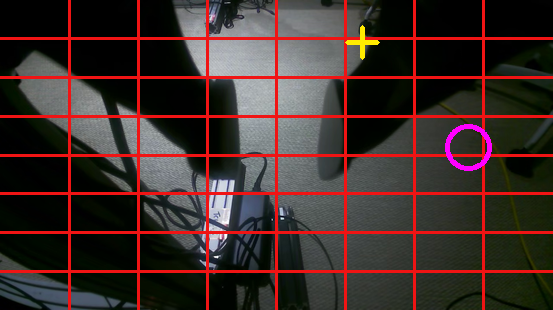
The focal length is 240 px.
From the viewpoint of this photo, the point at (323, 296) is 52.0 centimeters away.
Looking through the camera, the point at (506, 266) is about 55.6 centimeters away.
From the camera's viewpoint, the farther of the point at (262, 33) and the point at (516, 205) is the point at (262, 33).
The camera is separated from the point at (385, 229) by 61.1 centimeters.
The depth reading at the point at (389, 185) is 68.9 centimeters.
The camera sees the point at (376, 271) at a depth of 55.1 centimeters.
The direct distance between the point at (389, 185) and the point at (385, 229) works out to 13.8 centimeters.
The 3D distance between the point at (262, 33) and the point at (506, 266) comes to 127.1 centimeters.
